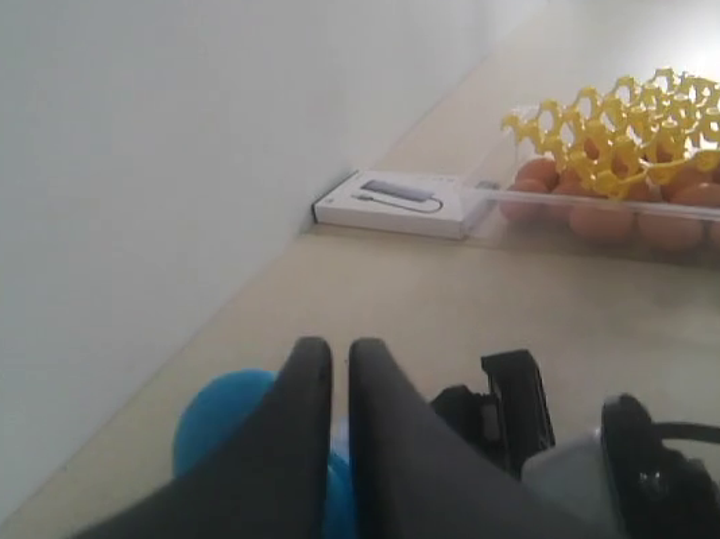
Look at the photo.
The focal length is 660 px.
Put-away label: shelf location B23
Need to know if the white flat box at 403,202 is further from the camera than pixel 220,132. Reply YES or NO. YES
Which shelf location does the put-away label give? The label gives shelf location B23.
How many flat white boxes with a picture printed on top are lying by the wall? Just one
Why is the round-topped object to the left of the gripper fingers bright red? It's blue, not red.
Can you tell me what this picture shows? A gripper's dark fingers reach over a pale surface beside a wall, with a boxed gadget, a clear container of brown eggs under a yellow lattice, a blue object and some black and white equipment.
